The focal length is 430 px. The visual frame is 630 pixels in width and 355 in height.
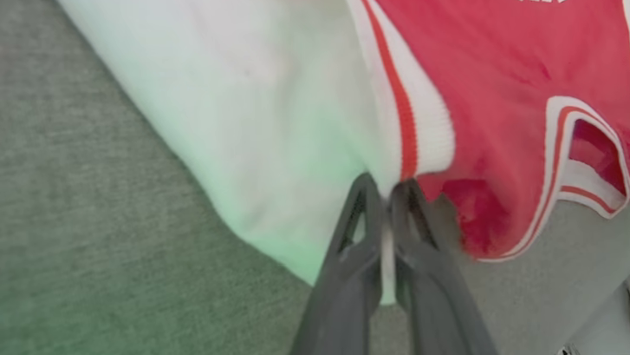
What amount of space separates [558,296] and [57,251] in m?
0.204

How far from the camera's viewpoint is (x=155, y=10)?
0.346 ft

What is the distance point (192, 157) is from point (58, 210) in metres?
0.029

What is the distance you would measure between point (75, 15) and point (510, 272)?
7.07 inches

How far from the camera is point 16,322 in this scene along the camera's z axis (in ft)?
0.327

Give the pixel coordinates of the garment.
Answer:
(493, 55)

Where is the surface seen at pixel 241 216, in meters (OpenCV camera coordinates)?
(-0.018, 0.010, 0.115)

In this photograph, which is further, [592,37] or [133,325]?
[592,37]

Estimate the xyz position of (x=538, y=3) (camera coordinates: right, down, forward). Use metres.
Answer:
(0.121, -0.094, 0.208)

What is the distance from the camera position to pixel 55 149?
103mm

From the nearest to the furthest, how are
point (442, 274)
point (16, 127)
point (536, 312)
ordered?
1. point (442, 274)
2. point (16, 127)
3. point (536, 312)

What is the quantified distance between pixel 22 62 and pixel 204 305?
70 millimetres

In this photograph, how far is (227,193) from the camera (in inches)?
4.45

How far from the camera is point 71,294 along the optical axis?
10.4 cm

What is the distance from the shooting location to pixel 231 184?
11.2cm

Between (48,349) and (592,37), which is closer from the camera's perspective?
(48,349)

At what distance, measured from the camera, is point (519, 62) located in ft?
0.607

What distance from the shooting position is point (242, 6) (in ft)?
0.371
